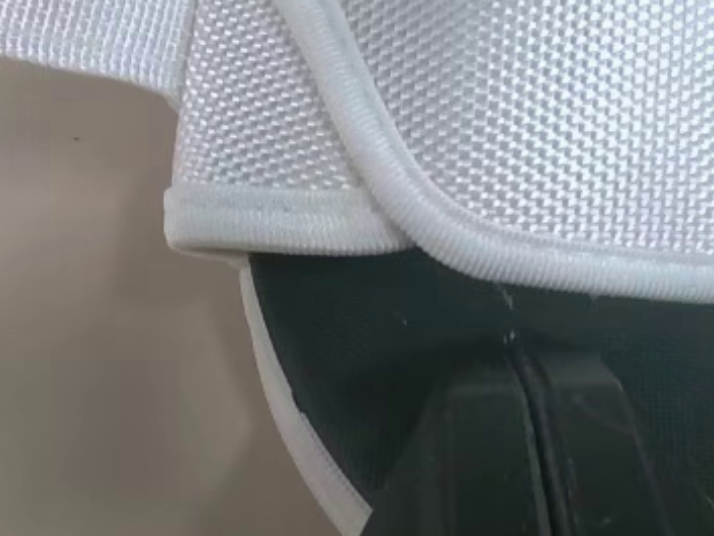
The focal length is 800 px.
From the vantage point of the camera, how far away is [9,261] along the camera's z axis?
0.392 feet

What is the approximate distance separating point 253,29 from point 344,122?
0.060ft

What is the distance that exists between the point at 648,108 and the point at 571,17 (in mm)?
15

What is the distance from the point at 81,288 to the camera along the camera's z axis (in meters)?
0.117

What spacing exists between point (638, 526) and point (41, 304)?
0.089 m

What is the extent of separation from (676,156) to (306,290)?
0.161 ft

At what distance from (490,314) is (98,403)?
0.179ft

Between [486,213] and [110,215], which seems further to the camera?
[110,215]

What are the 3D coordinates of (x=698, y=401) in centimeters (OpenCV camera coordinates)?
(4.2, 1.6, 9.4)

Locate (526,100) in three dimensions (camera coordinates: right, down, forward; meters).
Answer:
(0.021, -0.020, 0.096)

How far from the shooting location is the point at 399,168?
0.094 m

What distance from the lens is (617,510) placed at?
0.058 meters

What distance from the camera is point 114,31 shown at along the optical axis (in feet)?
0.356

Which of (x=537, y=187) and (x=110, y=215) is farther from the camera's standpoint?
(x=110, y=215)

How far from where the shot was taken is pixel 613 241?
3.65 inches

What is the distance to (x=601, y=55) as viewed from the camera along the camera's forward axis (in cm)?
9.9

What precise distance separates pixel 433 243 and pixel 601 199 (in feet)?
0.070

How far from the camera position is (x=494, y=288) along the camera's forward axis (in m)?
0.094

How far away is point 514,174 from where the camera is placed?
0.094 metres

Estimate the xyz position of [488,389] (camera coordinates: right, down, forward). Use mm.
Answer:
(13, 12, 75)
